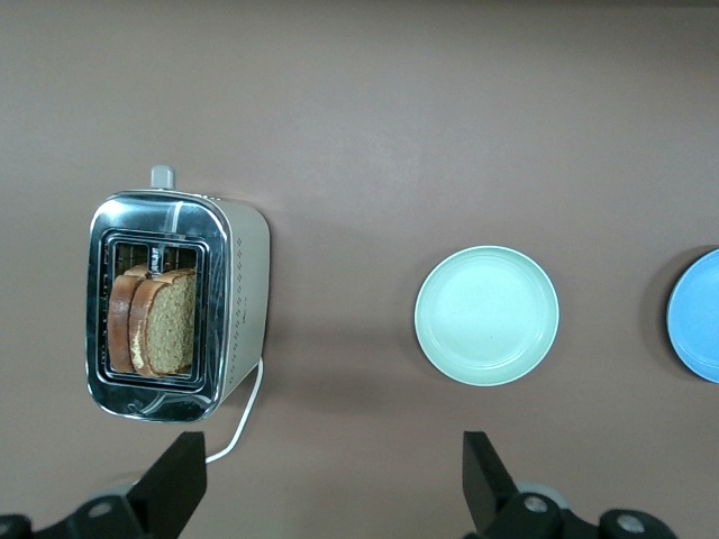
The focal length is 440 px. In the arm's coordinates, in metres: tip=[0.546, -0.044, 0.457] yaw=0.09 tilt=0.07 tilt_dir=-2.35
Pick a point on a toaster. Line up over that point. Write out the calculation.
Toaster: at (158, 229)
Where the gripper would land: (373, 274)
Offset right in the image: about -0.214 m
Offset up in the image: about 0.074 m
Image right, in the arm's axes = (cos(yaw), sin(yaw)) = (cos(0.09), sin(0.09)) = (0.996, 0.090)
Image up, in the arm's axes = (-sin(yaw), cos(yaw)) = (-0.090, 0.996)
Move = offset right * image right + offset up * image up = -0.214 * (0.996, 0.090) + 0.074 * (-0.090, 0.996) = (-0.220, 0.054) m
Target = tip + move = (0.546, -0.044) + (-0.220, 0.054) = (0.326, 0.010) m
Length of the move = sqrt((-0.220)^2 + 0.054^2) = 0.227 m
Lined up to begin with (within 0.02 m)? 0.227 >= 0.02, so no
